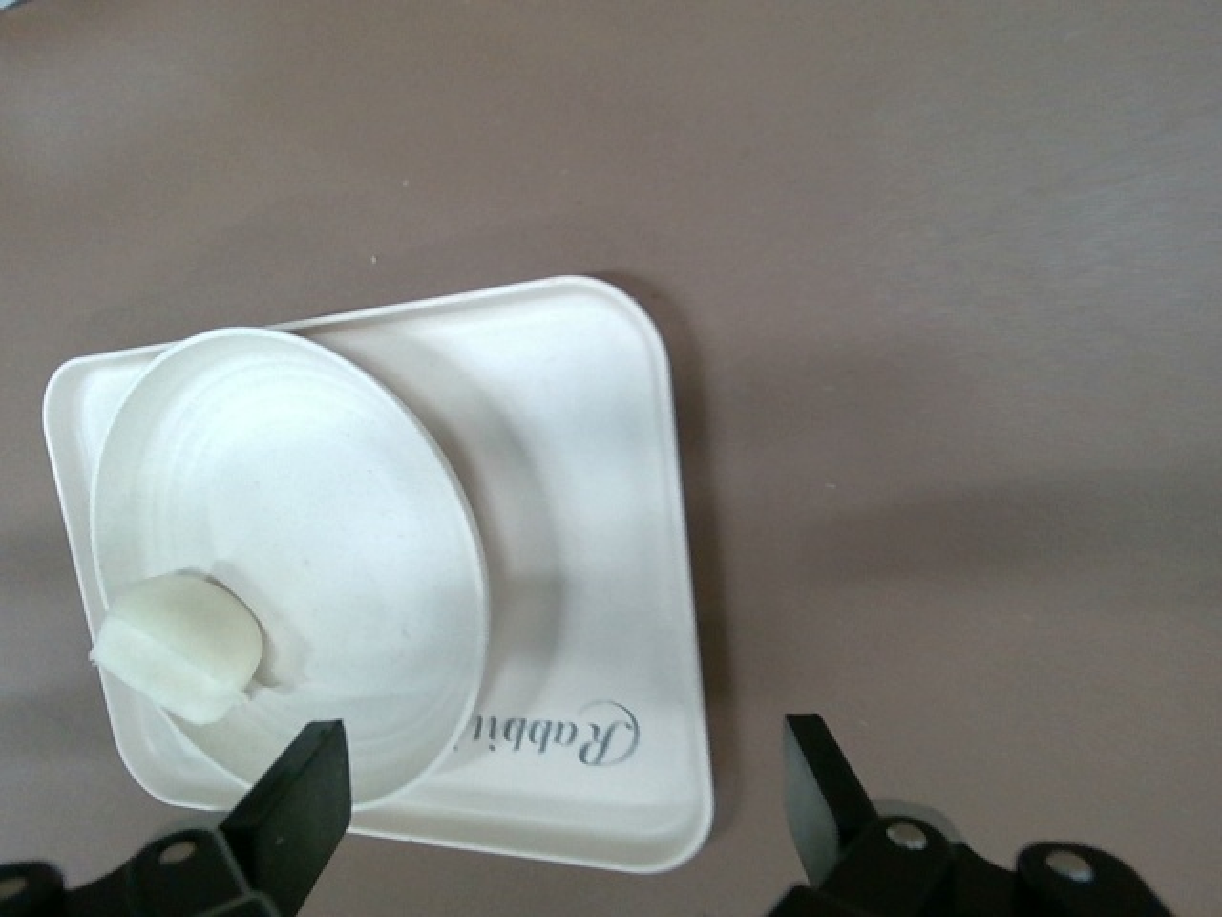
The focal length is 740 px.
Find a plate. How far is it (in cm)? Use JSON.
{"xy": [260, 469], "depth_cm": 31.9}
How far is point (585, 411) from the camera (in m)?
0.27
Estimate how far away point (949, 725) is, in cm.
24.4
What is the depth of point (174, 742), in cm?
37.2
